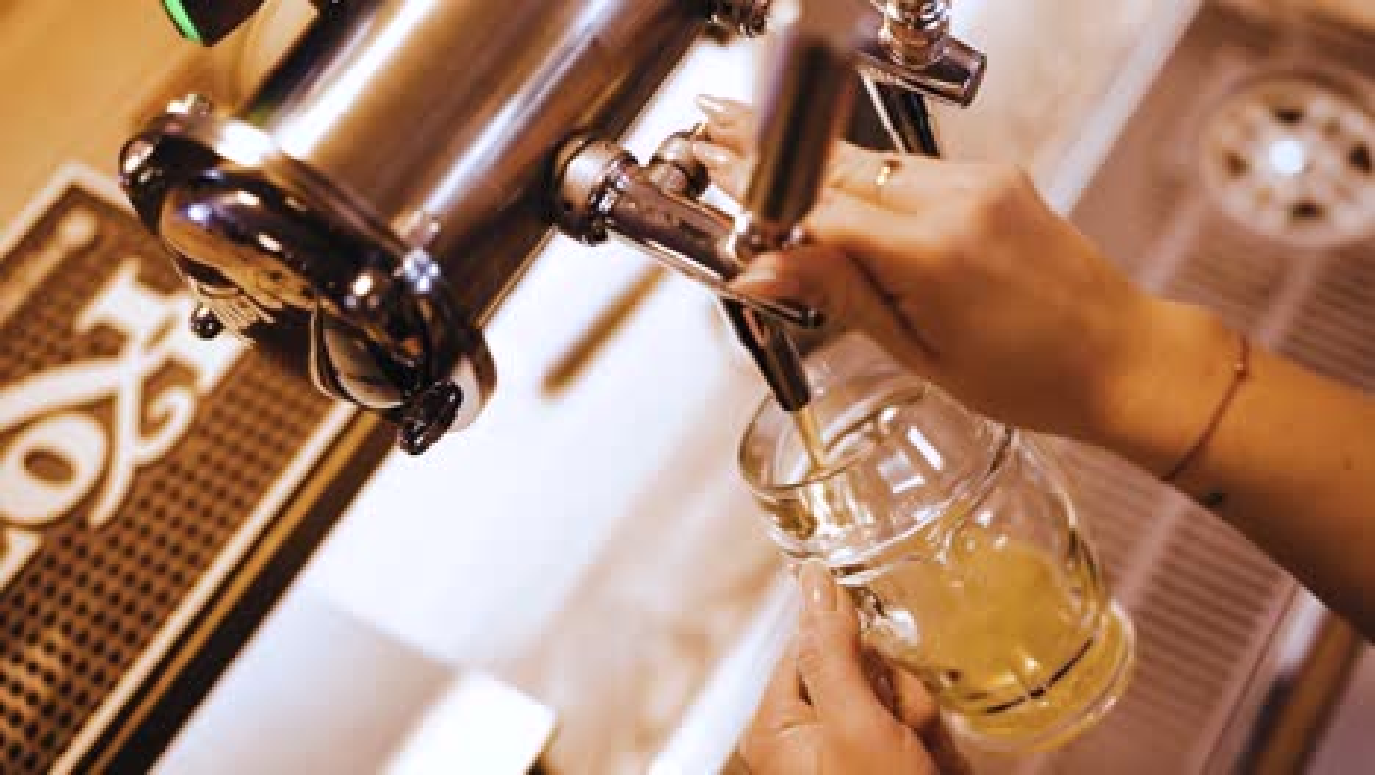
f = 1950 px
> how far between the beer glass at pixel [947, 547] and the beaded bracelet at pixel [1217, 412]
Use centimeters.
10.9
> To pick up the beer glass, how wide is it across, in centimeters?
8.4
> Longest side of the beer glass — how long, in centimeters?
15.7
